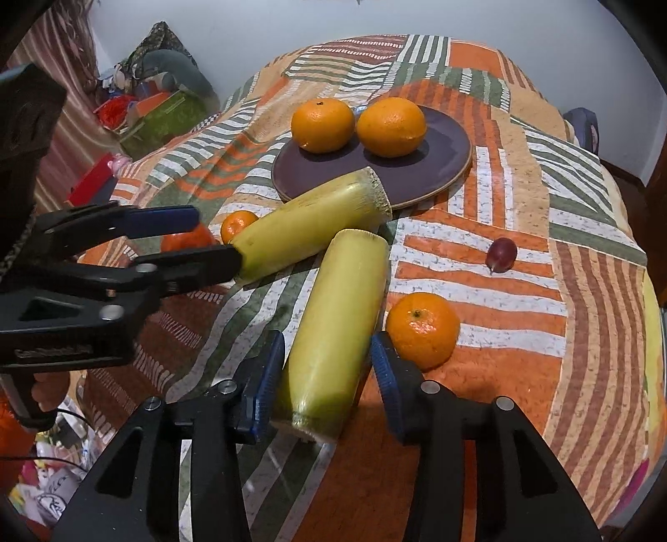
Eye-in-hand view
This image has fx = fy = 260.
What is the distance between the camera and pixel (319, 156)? The camera is 25.1 centimeters from pixel (319, 156).
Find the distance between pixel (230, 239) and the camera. Looks like 18.7 centimeters.
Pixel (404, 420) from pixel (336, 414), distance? I'd say 3.9 centimeters.
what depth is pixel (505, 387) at 10.0 centimeters from the camera.
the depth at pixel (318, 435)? Pixel (318, 435) sits about 9.1 centimeters away.
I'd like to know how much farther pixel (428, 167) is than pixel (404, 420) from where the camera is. About 12.9 centimeters.
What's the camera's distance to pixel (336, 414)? It's about 9.7 centimeters away.
